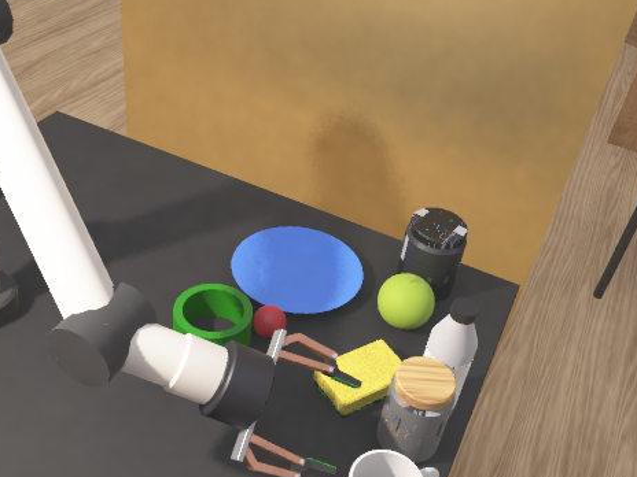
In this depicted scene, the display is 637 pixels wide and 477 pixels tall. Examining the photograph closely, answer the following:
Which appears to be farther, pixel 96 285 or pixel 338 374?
pixel 338 374

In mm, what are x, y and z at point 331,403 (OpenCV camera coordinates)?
(16, 199, 883)

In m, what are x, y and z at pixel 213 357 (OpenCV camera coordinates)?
(-0.098, 0.111, 0.689)

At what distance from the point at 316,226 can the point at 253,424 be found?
1.623 ft

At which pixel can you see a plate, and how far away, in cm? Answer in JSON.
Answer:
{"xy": [297, 269], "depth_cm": 106.8}

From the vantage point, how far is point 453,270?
3.344ft

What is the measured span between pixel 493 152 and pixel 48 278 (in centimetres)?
81.2

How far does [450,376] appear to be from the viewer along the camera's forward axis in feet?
2.619

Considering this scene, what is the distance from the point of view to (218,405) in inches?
26.84

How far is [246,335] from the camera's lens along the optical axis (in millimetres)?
918

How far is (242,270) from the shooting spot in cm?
103.5

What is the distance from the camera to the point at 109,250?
1.057 metres

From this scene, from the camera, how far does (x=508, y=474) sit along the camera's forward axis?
1.652 metres

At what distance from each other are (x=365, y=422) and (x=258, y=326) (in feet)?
0.600

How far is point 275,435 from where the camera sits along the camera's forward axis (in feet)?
2.764

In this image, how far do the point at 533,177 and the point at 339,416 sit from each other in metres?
0.586

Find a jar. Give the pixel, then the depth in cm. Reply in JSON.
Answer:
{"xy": [416, 407], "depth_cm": 77.4}
